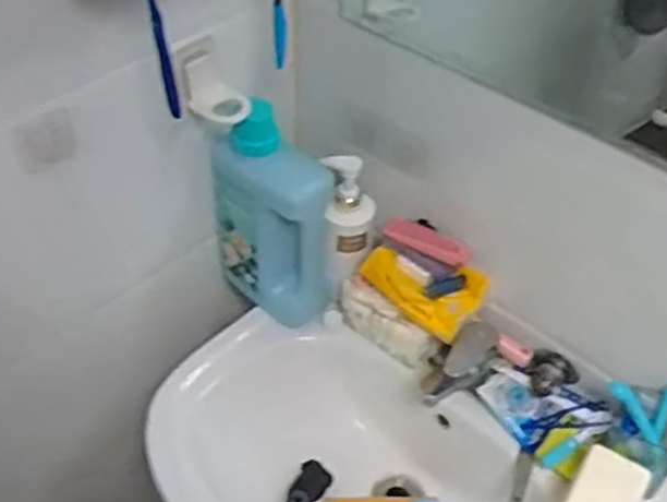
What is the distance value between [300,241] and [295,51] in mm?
238

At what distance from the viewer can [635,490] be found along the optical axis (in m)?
0.807

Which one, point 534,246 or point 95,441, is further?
point 95,441

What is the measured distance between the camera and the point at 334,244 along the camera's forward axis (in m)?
1.018

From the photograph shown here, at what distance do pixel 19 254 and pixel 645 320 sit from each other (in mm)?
725

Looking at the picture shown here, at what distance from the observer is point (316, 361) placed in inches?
41.31

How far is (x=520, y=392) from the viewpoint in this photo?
3.162 ft

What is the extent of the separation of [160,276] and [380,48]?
1.355 ft

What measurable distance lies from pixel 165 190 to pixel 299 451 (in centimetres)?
37.9

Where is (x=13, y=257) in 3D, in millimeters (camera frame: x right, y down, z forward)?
(-372, 7, 902)

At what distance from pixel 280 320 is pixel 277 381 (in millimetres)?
88

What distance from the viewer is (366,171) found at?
3.177 feet

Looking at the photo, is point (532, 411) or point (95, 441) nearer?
point (532, 411)

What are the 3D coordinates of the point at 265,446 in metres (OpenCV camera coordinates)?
(-0.088, 0.251, 1.001)

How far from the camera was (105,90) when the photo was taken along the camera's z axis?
0.850 m

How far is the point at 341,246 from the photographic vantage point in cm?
101.7

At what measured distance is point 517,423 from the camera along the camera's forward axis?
94.4cm

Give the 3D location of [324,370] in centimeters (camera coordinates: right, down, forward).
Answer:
(-1.3, 16.0, 104.5)

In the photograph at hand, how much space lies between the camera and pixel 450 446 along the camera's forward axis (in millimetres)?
1030

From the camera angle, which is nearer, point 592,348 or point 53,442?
point 592,348

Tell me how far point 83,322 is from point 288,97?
39.5 cm
